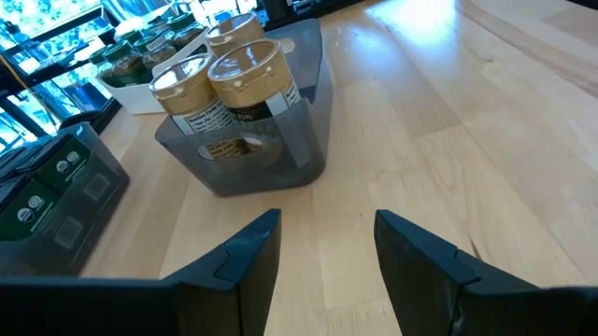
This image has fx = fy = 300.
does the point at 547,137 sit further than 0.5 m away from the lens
No.
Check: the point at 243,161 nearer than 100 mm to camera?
No.
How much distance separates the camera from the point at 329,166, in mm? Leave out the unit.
277
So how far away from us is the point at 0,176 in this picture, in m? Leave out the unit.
0.294
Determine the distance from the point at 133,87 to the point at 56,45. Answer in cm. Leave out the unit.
291.1
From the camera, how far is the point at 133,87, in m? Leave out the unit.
0.483
